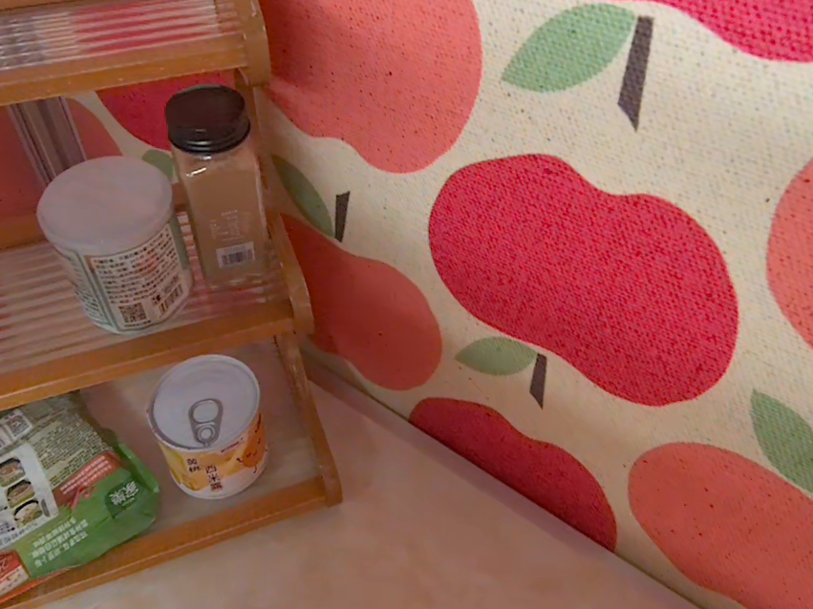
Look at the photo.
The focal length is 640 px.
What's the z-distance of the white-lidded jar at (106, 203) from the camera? 34.8 cm
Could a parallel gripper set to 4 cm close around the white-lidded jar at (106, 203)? No
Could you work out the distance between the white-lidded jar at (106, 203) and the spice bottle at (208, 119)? 7.1 cm
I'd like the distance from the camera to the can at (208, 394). 44.9 cm
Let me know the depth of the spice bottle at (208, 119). 33.9 cm
